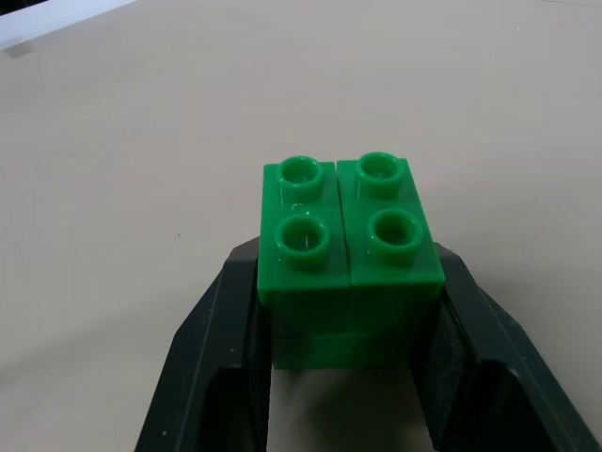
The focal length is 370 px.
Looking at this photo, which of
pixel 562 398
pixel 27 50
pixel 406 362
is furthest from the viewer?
pixel 27 50

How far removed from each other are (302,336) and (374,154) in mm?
41

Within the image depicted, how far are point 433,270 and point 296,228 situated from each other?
0.026m

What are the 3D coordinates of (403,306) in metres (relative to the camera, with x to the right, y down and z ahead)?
(0.019, 0.015, 0.068)

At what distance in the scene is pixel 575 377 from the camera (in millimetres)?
74

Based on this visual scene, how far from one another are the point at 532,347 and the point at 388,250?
0.094ft

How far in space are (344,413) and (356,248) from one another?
37 millimetres

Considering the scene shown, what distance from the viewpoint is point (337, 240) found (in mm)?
69

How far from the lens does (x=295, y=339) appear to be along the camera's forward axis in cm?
7.8

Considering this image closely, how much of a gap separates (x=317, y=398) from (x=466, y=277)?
1.62 inches

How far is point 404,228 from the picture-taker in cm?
6.8

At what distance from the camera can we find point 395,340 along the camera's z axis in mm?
77

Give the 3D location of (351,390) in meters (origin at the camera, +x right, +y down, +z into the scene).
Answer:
(0.011, 0.036, 0.080)

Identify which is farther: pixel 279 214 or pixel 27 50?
pixel 27 50

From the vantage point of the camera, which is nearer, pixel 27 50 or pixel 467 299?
pixel 467 299

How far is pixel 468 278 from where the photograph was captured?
0.070m

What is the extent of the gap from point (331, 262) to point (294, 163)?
0.079 feet

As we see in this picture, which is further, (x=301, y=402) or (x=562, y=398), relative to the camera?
(x=301, y=402)

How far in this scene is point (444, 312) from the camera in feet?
0.213

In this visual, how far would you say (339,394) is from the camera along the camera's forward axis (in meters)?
0.081

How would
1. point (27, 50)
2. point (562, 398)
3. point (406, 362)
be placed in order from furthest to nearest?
point (27, 50)
point (406, 362)
point (562, 398)

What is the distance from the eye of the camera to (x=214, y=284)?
0.072 m

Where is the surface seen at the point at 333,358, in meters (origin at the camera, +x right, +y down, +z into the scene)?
(0.008, 0.031, 0.084)
